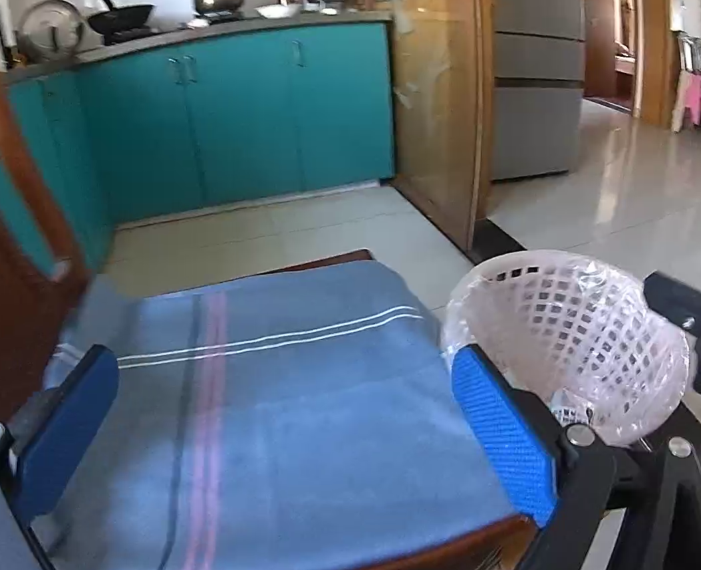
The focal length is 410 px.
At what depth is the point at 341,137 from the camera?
1.646 meters

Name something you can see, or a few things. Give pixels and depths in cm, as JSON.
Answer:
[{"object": "blue seat cushion", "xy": [272, 405], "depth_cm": 37.0}]

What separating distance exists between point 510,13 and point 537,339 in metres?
1.536

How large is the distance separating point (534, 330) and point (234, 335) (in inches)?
15.06

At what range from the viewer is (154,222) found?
5.259ft

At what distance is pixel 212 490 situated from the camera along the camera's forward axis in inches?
11.53

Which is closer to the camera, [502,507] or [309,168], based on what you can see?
[502,507]

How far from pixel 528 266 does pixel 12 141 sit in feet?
2.072

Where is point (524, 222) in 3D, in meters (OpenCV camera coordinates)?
(0.718, -0.233, 1.554)

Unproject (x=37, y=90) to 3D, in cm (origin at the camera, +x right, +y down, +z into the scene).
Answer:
(-90.3, -55.4, 83.9)

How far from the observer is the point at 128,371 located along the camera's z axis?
40.1 centimetres

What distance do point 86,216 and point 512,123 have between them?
5.925ft

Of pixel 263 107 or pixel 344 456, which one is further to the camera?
pixel 263 107

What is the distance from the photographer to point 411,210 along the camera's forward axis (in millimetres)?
1665

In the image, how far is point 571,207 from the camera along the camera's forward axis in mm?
1659

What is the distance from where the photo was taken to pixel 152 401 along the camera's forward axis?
369 mm

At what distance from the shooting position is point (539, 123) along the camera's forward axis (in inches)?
67.08

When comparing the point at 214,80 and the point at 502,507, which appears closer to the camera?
the point at 502,507
